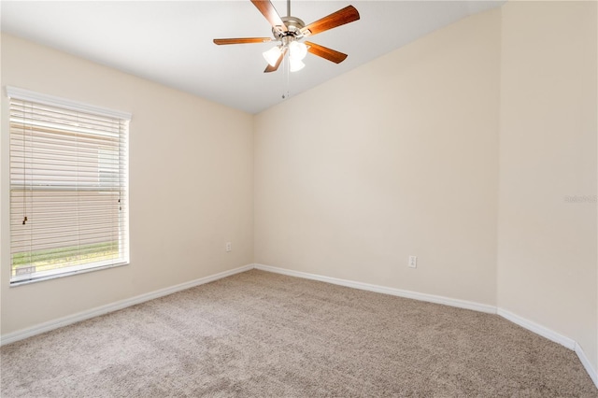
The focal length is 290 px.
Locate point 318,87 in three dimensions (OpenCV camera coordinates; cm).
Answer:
(25, -146, 378)

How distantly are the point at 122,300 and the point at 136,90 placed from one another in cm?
214

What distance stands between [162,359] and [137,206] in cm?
161

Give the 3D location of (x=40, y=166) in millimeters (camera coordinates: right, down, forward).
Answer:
(-2126, -265, 2383)

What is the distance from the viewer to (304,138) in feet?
12.9

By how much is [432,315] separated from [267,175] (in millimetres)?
2743

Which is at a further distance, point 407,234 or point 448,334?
point 407,234

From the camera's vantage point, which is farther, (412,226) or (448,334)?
(412,226)

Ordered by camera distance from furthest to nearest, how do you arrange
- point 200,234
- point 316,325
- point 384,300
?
point 200,234 > point 384,300 > point 316,325

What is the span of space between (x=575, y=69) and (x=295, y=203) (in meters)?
2.97

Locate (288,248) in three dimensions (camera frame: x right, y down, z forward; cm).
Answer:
(-15, 71, 411)

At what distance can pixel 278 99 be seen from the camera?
3996 mm

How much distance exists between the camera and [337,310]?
2834 millimetres

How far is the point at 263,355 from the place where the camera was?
204cm

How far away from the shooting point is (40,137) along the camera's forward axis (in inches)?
94.0

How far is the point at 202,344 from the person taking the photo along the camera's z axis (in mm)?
2203

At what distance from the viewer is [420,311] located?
277cm

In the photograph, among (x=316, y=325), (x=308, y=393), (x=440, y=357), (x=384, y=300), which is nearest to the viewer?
(x=308, y=393)

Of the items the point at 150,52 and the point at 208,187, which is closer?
the point at 150,52

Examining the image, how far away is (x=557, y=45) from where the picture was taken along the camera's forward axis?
218 centimetres

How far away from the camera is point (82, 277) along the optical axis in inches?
103

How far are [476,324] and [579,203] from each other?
1228 millimetres

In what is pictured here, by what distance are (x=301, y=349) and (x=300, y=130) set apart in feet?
9.01
